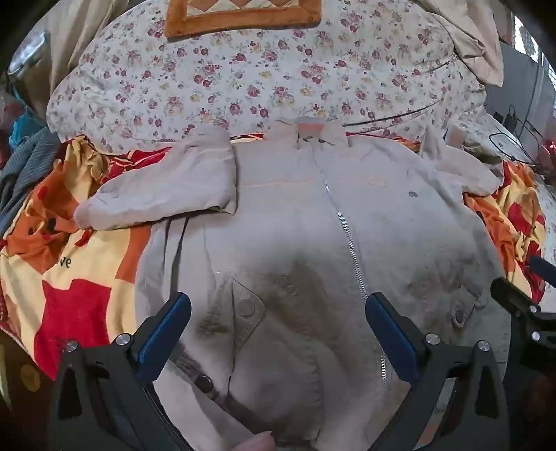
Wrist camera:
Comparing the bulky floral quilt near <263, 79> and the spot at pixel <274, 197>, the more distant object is the bulky floral quilt near <263, 79>.
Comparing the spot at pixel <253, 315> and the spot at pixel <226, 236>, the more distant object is the spot at pixel <226, 236>.
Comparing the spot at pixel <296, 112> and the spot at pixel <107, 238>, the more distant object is the spot at pixel <296, 112>.
